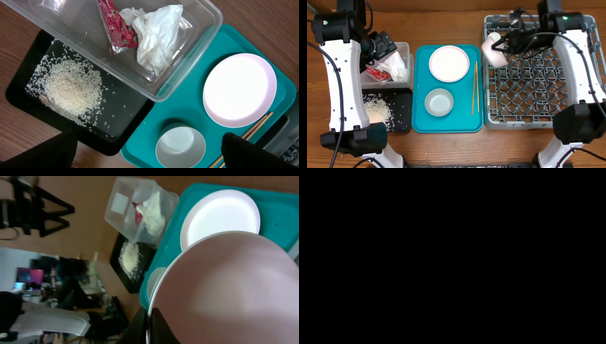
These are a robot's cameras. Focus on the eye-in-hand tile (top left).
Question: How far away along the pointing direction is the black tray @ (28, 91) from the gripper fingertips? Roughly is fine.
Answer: 23 centimeters.

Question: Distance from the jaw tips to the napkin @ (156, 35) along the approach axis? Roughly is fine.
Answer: 24 centimeters.

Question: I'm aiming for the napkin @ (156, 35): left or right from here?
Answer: Right.

